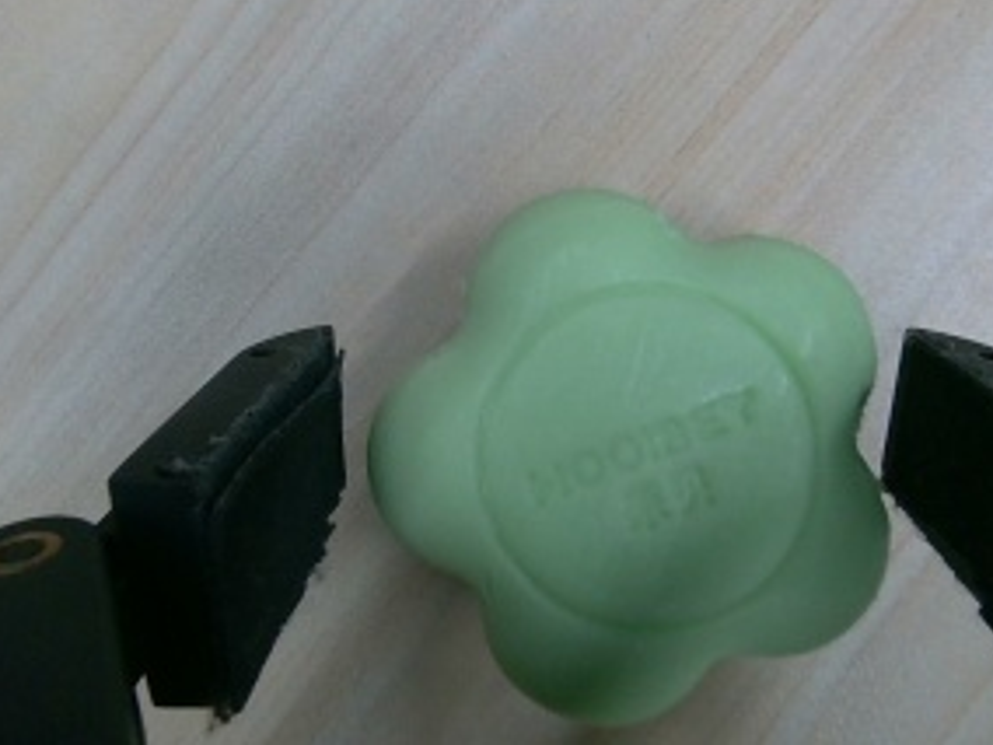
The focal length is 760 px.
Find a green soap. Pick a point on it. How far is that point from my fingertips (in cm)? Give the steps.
Where the fingertips would meet: pixel (614, 376), depth ≈ 11.4 cm
Green soap: pixel (617, 473), depth ≈ 8.6 cm
Forward = object depth − fingertip depth = 8.6 − 11.4 = -2.8 cm
Right of the fingertips ≈ -0.2 cm
Down from the fingertips ≈ 0.9 cm
Distance = √(forward² + right² + down²) = √((-2.8)² + (-0.2)² + 0.9²) = 2.9 cm
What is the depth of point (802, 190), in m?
0.123
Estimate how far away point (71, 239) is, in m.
0.121
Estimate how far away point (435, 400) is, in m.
0.089
